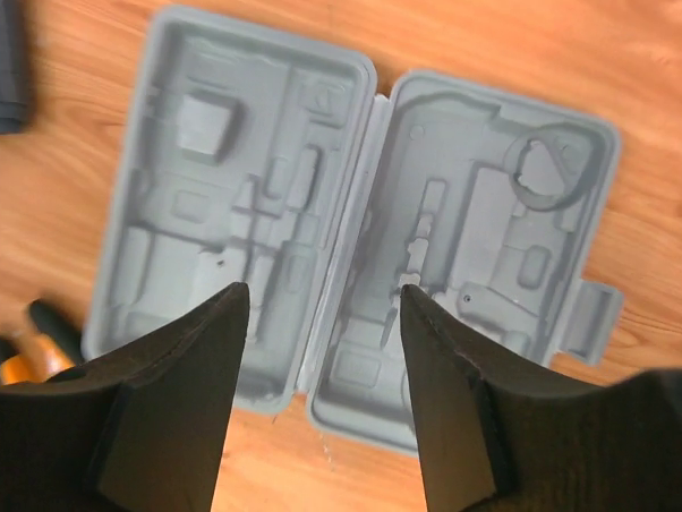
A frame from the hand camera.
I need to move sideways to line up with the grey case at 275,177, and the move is 1.2 in to the left.
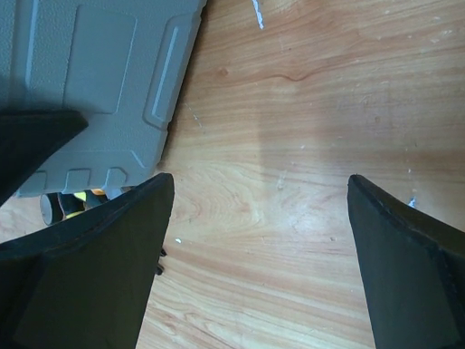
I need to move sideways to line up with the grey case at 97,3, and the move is 3.5 in to the left.
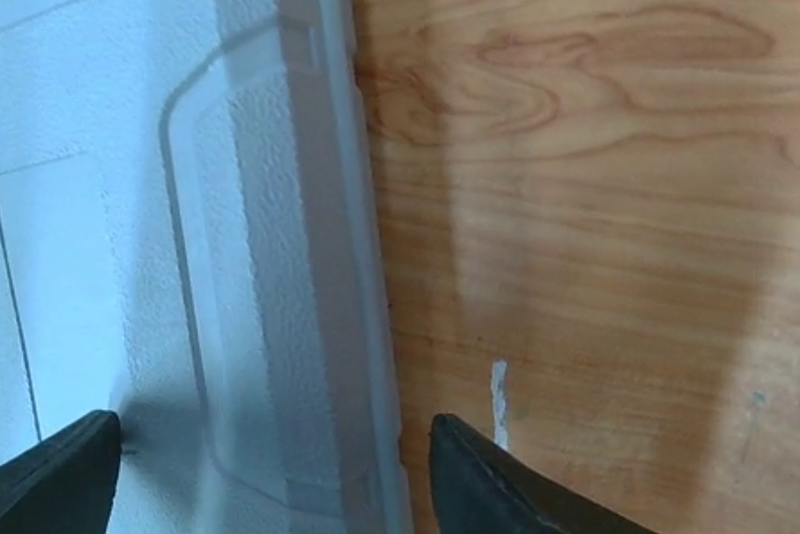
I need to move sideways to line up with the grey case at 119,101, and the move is 1.2 in to the left.
